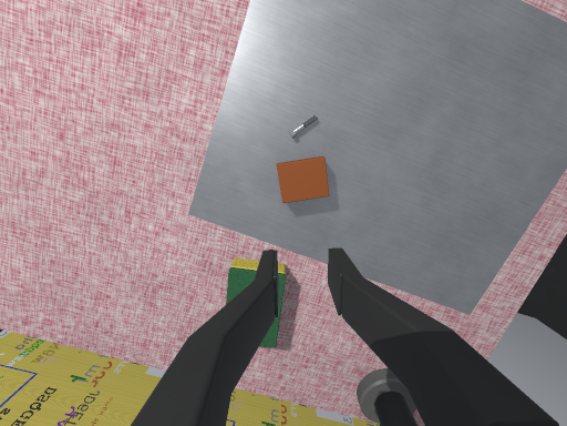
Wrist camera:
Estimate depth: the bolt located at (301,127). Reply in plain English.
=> Around 29 cm.
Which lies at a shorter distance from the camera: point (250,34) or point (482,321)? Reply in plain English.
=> Should be point (250,34).
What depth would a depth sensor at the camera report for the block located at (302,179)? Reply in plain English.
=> 29 cm.
